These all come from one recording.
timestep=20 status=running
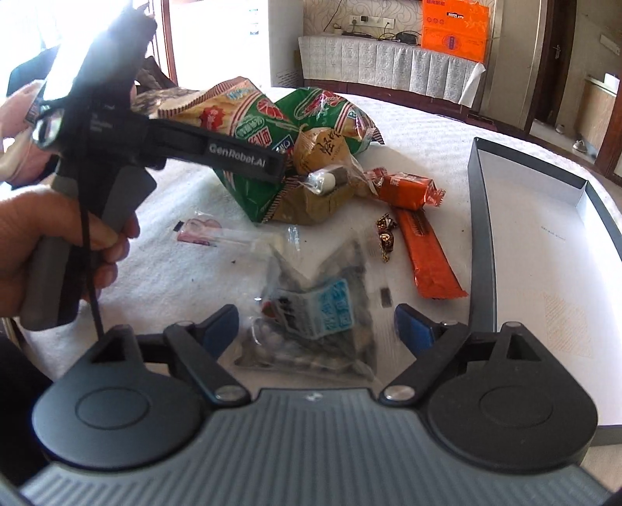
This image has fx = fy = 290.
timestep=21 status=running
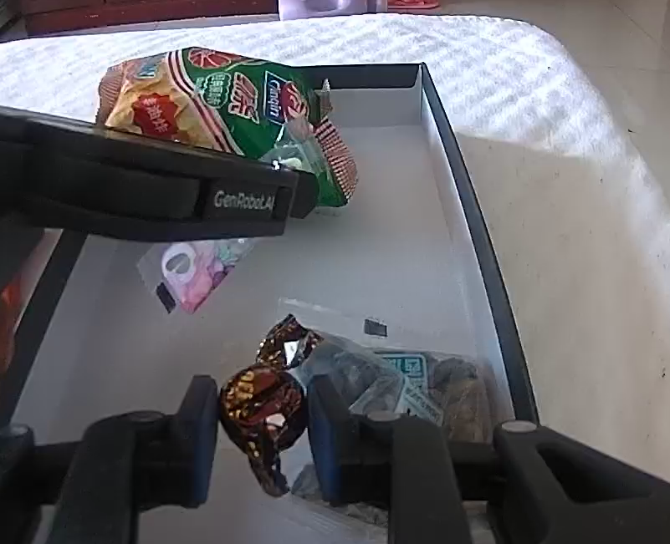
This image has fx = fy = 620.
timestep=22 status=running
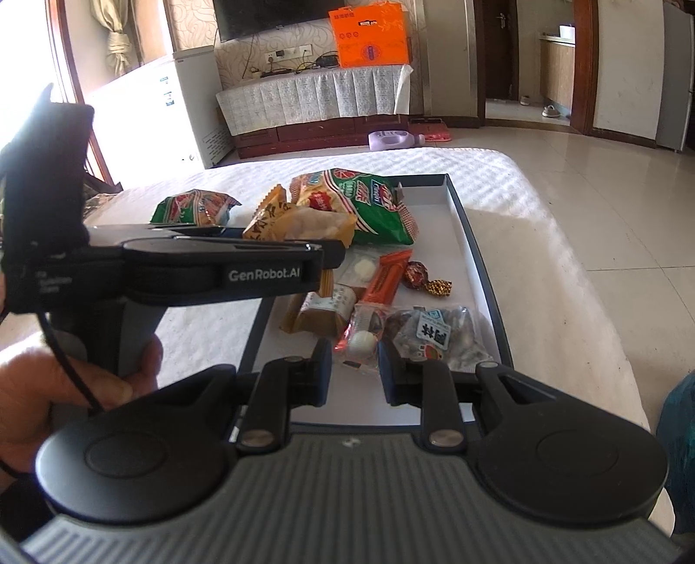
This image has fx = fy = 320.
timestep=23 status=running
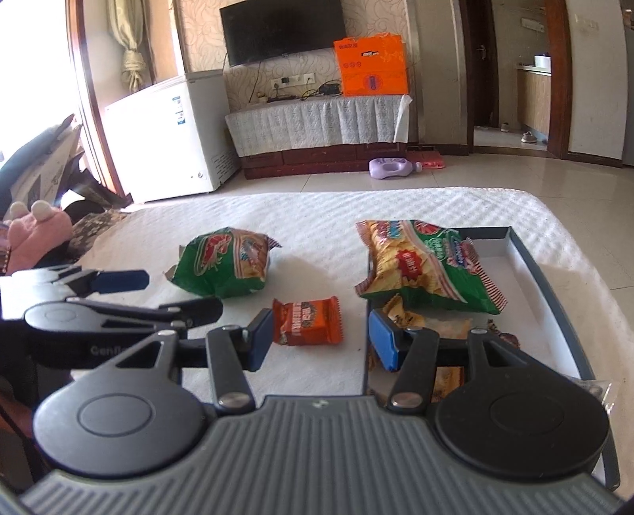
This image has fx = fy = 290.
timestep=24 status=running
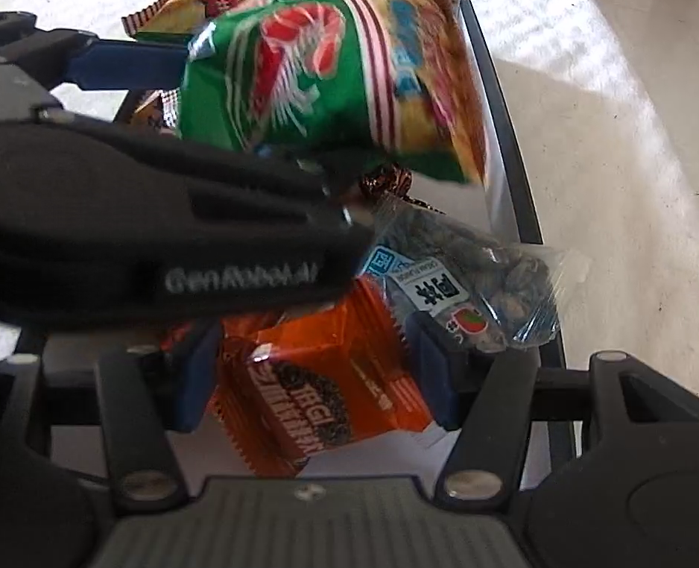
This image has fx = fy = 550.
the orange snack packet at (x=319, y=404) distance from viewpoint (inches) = 4.8
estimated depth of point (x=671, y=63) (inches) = 52.1
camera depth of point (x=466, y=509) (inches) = 2.3
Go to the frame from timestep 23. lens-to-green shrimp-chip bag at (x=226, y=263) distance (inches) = 11.9
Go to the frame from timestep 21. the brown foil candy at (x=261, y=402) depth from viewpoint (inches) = 4.9
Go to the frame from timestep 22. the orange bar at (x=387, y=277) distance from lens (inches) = 10.2
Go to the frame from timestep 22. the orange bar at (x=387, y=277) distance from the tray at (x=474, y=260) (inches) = 3.0
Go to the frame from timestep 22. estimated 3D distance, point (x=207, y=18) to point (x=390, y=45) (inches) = 59.7
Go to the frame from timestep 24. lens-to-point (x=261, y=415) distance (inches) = 4.9
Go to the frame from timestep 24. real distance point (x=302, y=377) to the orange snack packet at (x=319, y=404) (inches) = 0.3
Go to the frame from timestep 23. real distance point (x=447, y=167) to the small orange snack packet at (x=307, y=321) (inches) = 77.5
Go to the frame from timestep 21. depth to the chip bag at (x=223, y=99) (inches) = 10.8
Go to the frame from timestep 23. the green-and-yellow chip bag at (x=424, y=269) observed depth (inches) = 8.9
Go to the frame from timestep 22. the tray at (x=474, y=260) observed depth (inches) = 10.3
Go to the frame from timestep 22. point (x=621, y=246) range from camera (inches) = 39.7
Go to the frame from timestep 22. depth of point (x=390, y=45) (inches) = 59.4
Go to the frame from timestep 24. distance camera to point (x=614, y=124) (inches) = 11.8
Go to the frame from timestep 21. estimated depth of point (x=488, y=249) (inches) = 9.2
